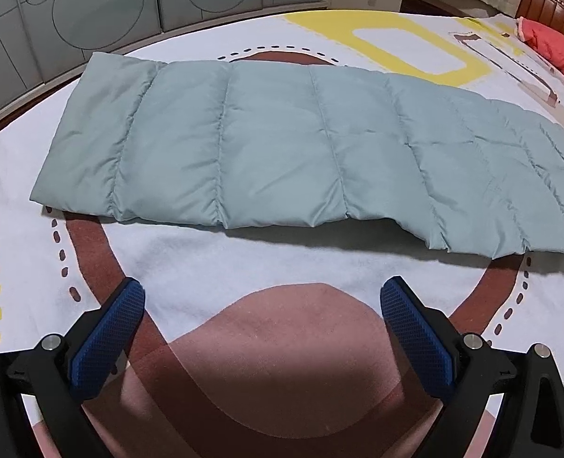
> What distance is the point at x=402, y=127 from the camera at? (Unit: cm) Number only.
14.6
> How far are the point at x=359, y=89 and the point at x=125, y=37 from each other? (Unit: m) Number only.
1.567
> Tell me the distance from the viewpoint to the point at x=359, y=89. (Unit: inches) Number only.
6.2
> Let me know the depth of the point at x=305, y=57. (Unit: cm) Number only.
19.7
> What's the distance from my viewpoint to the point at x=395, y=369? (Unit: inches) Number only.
3.6
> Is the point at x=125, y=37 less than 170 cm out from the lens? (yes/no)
yes
